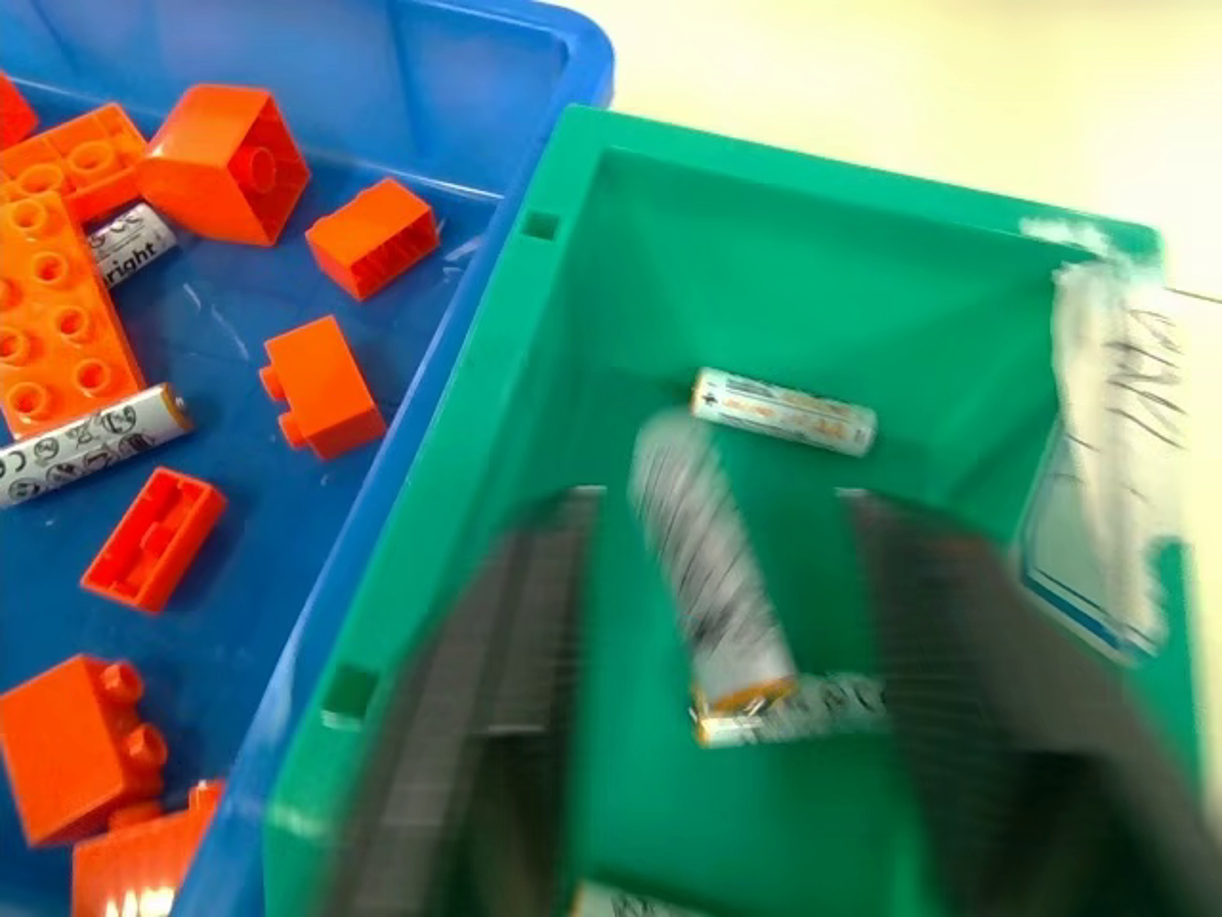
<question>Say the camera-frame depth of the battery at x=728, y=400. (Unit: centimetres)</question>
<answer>19.3 centimetres</answer>
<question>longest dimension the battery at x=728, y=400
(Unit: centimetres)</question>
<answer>4.7 centimetres</answer>
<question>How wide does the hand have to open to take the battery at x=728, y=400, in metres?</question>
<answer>0.012 metres</answer>
